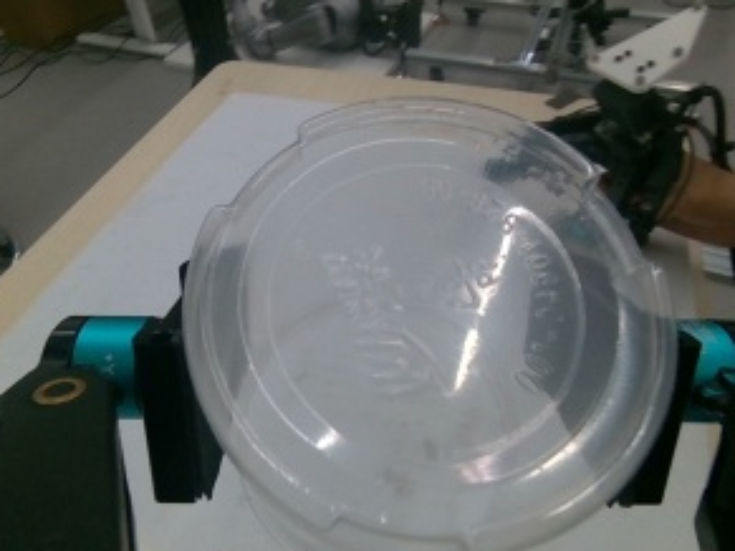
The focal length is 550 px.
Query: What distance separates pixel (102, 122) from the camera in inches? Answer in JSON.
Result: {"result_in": 71.8}
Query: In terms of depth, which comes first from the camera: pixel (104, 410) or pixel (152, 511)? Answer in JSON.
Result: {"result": "pixel (104, 410)"}
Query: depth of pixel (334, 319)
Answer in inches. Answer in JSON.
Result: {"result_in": 3.3}
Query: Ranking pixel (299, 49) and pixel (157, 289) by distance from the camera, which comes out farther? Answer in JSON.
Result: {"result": "pixel (299, 49)"}
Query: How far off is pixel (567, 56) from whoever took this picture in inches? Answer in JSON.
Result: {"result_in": 70.2}
